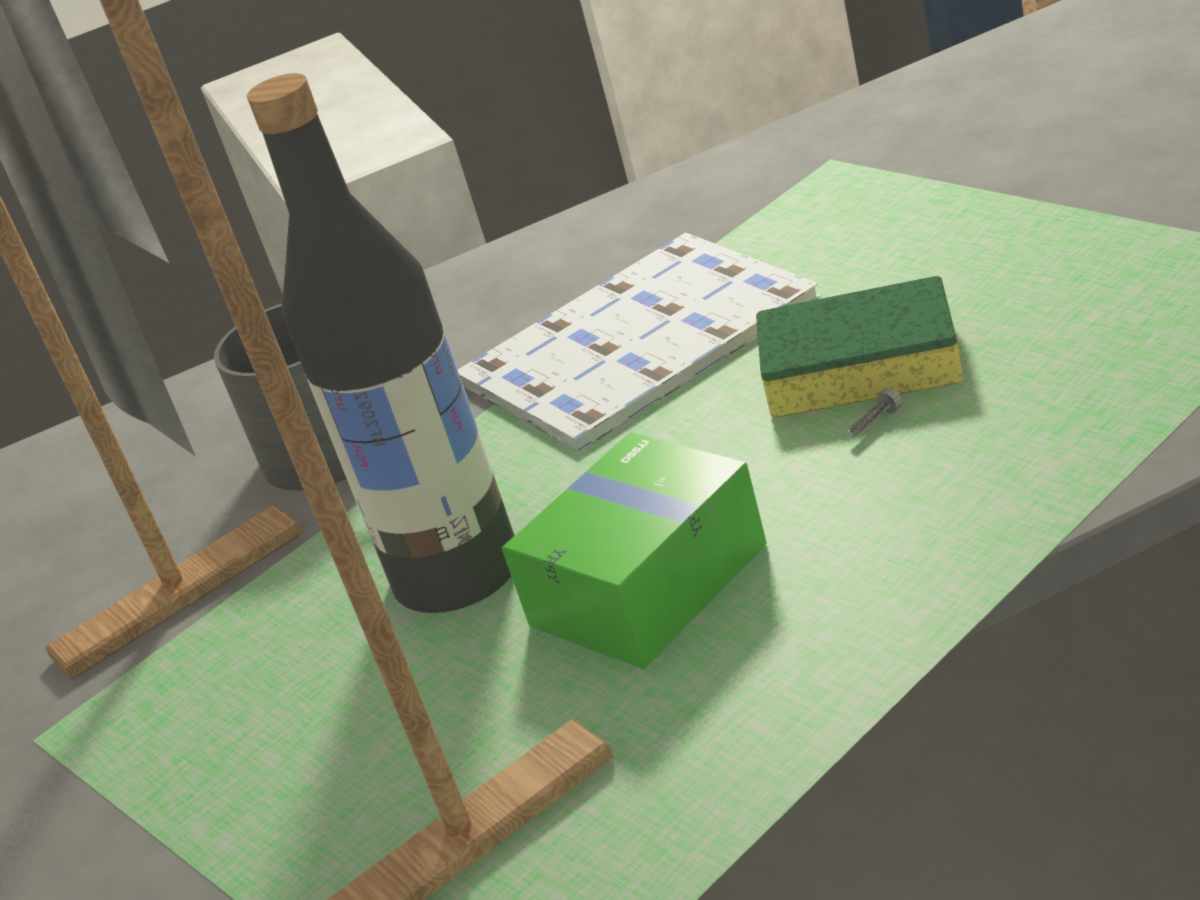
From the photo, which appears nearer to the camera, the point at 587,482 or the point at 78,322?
the point at 78,322

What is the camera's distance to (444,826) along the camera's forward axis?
85.6 centimetres

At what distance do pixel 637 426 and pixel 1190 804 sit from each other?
111.9 centimetres

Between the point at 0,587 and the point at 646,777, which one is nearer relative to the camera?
the point at 646,777

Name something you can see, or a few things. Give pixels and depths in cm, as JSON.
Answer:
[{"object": "book", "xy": [632, 339], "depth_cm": 118.2}, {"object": "bolt", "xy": [884, 404], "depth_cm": 105.4}]

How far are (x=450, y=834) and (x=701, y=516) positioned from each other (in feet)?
0.684

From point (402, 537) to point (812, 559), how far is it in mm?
219

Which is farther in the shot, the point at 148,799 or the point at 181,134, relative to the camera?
the point at 148,799

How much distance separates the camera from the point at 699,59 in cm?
303.7

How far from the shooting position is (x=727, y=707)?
2.928 feet

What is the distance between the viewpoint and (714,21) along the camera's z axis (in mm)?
3017

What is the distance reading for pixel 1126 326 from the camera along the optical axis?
1075 millimetres

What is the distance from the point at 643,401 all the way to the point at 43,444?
447mm

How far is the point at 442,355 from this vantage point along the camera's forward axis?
3.116 feet

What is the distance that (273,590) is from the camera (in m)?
1.069

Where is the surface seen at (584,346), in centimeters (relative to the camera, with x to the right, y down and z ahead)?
(-1.0, -6.7, 119.0)

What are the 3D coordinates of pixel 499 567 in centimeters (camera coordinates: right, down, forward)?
(-5.6, 6.5, 101.3)

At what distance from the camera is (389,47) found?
449.7cm
